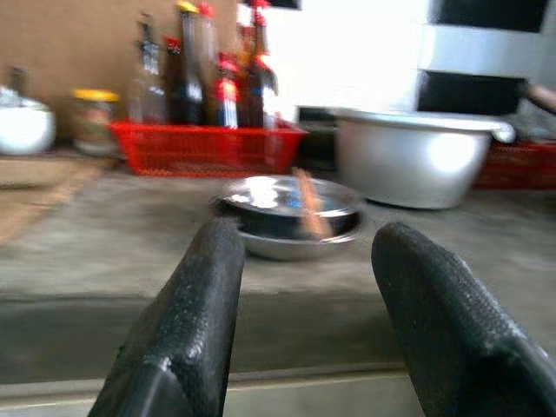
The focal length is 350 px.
Q1. Of point x=399, y=307 and point x=473, y=159, which is a longer way from the camera?
A1. Point x=473, y=159.

Q2. Of point x=297, y=121 and point x=104, y=171, which is a longer way from the camera?
A2. Point x=297, y=121.

Q3. Of point x=105, y=259 and point x=400, y=241, which is a longer way from the camera?
A3. Point x=105, y=259.

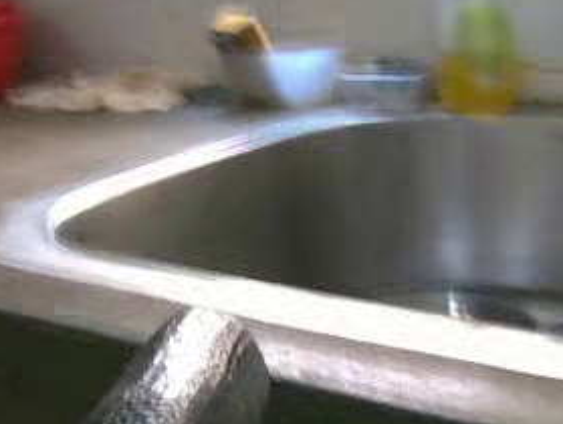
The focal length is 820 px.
Q4. Of point x=206, y=318 and point x=511, y=11, which is a longer way from the camera?
A4. Point x=511, y=11.

Q5. Of point x=190, y=174 and point x=372, y=158, which is a longer way from the camera?
A5. Point x=372, y=158.

Q6. Of point x=438, y=271 and point x=459, y=418, which is a longer way from the camera?
A6. Point x=438, y=271.

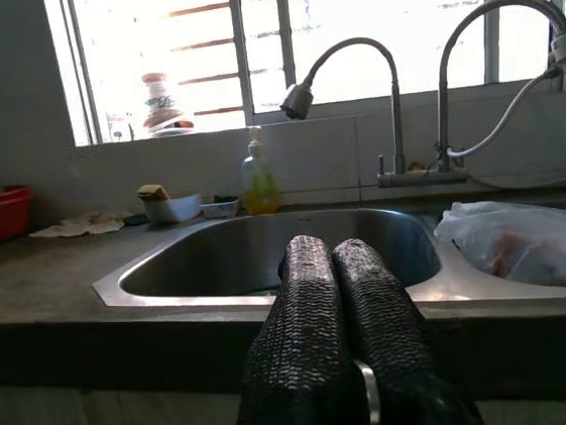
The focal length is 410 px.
Q7. Of point x=424, y=166 and point x=174, y=324, which is a longer way from the camera?
A7. Point x=424, y=166.

Q8. Of point x=365, y=90 and point x=76, y=377, which is a longer way from the camera?
A8. Point x=365, y=90.

Q9. Of point x=443, y=86 and point x=141, y=157, which is a longer way from the camera?
A9. Point x=141, y=157.

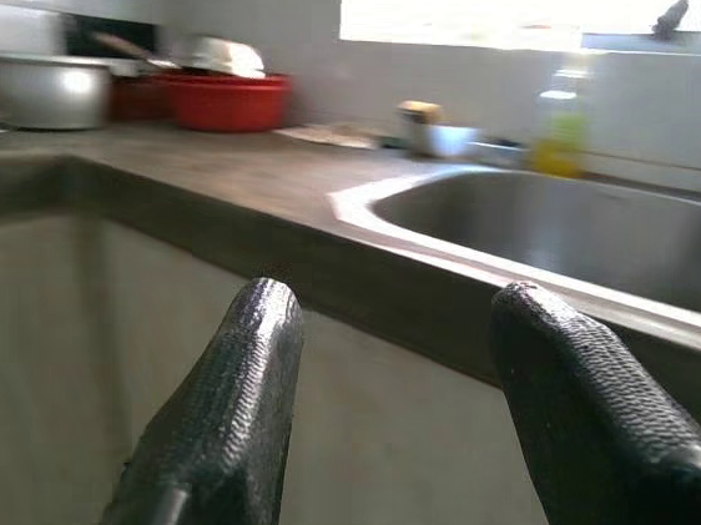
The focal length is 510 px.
Q10. Of point x=387, y=334 and point x=575, y=107, which is a longer way from the camera?
A10. Point x=575, y=107.

Q11. Of point x=297, y=322 and point x=666, y=40, which is a longer way from the camera?
A11. Point x=666, y=40.

Q12. Of point x=594, y=292 and point x=46, y=114, which is a longer way from the camera?
A12. Point x=46, y=114.

